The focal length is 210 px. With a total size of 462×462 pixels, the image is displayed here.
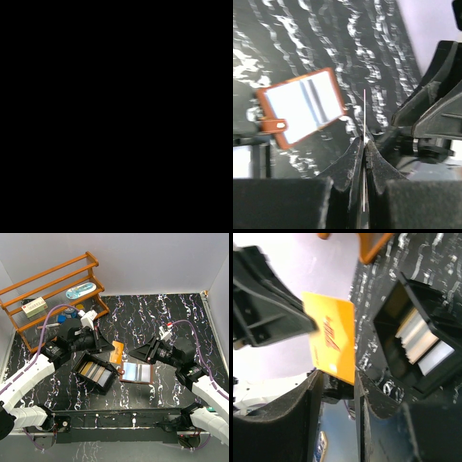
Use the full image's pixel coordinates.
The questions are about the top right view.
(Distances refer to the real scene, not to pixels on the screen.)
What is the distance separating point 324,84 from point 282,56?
0.09 meters

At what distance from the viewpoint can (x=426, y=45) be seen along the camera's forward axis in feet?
2.16

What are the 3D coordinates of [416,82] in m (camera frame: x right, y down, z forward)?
(0.231, -0.105, 0.668)

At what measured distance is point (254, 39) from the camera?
337mm

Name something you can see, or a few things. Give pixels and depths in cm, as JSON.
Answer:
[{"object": "card", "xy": [364, 114], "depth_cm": 48.4}]

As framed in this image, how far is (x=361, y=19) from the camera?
505 millimetres

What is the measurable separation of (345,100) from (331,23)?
166 mm

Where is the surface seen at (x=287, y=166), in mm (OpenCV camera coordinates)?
(-100, 88, 361)

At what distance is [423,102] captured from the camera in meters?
0.22

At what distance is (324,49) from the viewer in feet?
1.40

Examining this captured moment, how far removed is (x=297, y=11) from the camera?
0.39 meters

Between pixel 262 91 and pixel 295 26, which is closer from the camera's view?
pixel 262 91

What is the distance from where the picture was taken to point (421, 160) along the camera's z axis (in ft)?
1.65

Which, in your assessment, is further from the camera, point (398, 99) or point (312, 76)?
point (398, 99)

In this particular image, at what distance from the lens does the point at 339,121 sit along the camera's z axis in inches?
17.38

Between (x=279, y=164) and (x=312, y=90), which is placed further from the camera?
(x=312, y=90)

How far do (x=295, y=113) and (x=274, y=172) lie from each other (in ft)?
0.33

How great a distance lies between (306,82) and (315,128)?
85 mm
